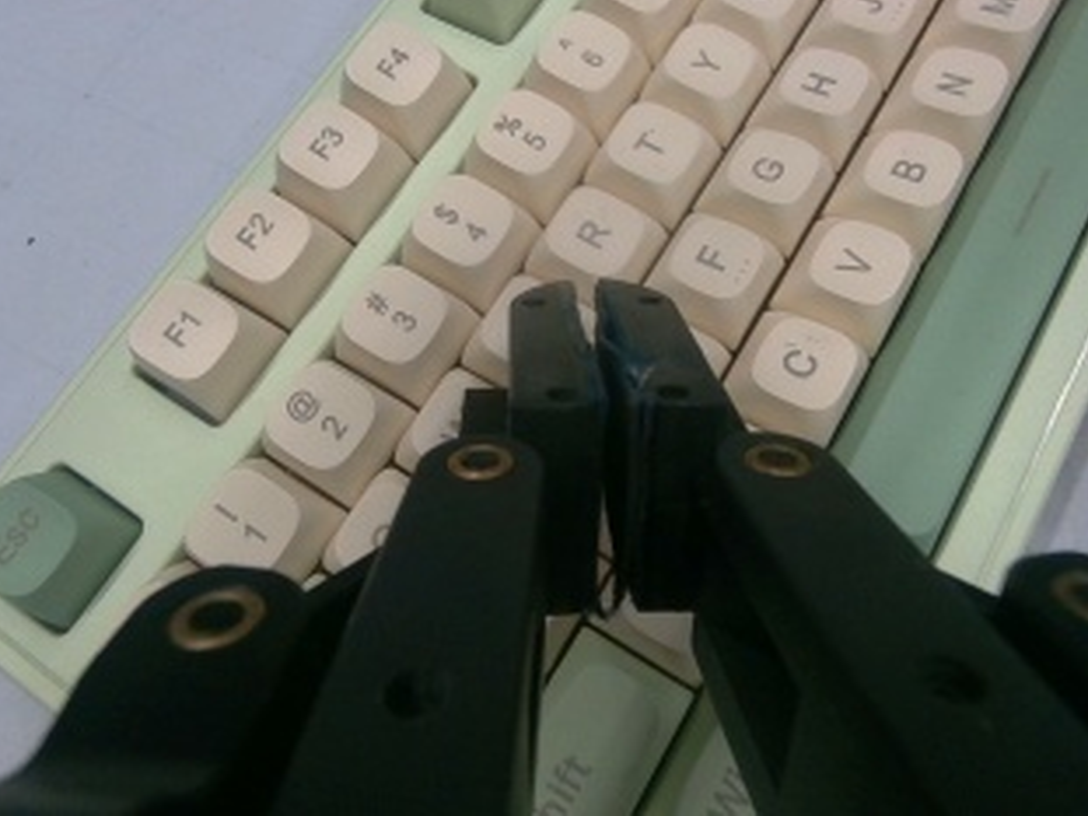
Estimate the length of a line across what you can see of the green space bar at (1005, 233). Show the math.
Actual size ≈ 1.8 cm
Endpoints: (955, 208), (1064, 263)
Size in the image = √((1064 − 955)² + (263 − 208)²) = 122 px
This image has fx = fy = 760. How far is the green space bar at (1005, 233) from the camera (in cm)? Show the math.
Depth = focal length × actual size ÷ size in the image = 760 × 1.8 ÷ 122 = 11.2 cm
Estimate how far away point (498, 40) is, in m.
0.140
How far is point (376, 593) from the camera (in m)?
0.061
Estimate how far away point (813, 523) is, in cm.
6.8
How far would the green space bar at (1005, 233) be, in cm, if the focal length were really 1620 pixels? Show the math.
Depth = focal length × actual size ÷ size in the image = 1620 × 1.8 ÷ 122 = 23.9 cm
